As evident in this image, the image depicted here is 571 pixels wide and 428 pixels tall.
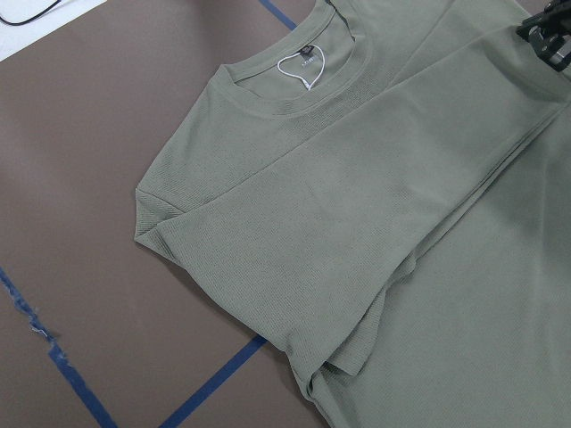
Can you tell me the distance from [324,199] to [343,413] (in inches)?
7.64

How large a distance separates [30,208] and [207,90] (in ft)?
0.69

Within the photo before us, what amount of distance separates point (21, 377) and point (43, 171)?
0.617 feet

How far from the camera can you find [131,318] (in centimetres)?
36.2

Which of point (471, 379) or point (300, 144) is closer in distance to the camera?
point (471, 379)

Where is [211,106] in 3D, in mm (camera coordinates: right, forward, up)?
(-79, 440, 117)

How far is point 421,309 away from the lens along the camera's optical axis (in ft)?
1.26

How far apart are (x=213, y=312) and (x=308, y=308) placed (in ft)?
0.28

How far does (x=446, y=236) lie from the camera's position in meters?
0.41

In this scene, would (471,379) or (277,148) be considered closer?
(471,379)

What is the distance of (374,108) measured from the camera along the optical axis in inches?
17.78

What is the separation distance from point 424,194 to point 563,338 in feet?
0.60

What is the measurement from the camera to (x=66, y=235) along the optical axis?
38.3 centimetres

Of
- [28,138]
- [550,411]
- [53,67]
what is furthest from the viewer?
[53,67]

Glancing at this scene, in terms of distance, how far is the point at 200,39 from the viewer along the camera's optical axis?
470mm

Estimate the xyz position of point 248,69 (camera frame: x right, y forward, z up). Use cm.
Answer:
(-4.2, 46.1, 16.3)

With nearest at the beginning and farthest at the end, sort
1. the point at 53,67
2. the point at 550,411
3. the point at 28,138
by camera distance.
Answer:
the point at 550,411 → the point at 28,138 → the point at 53,67

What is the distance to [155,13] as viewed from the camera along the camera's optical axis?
478 mm

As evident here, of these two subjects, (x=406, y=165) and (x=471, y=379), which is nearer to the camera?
(x=471, y=379)

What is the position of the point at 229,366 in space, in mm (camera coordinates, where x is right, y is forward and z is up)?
(-48, 356, -128)

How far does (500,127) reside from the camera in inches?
17.88

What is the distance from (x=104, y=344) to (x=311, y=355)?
17.6 centimetres

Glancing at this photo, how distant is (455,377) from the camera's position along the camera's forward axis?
0.36 meters
